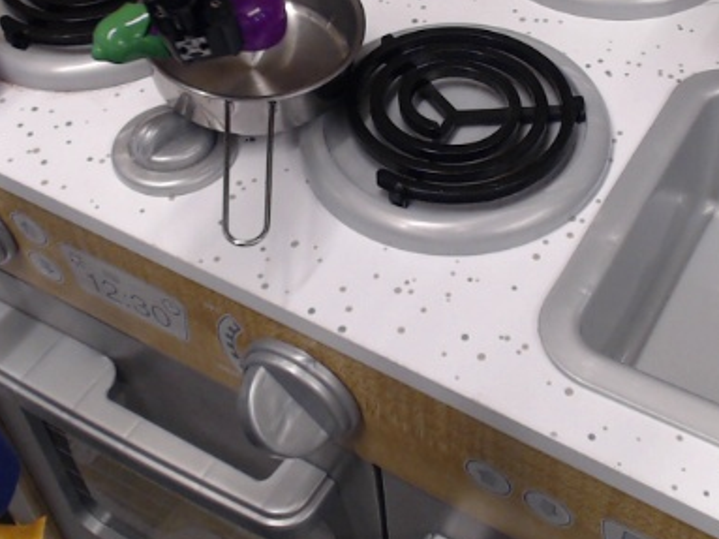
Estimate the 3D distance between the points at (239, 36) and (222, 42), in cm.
1.3
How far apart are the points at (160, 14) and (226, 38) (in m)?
0.038
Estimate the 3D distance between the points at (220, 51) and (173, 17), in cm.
3.9
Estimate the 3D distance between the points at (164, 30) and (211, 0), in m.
0.023
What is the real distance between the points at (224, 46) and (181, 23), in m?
0.050
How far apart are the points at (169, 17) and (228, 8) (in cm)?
2.1
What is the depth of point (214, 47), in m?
0.448
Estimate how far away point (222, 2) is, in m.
0.413
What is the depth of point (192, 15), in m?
0.399
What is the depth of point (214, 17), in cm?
41.9
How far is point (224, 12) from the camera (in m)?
0.417
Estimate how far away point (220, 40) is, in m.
0.445
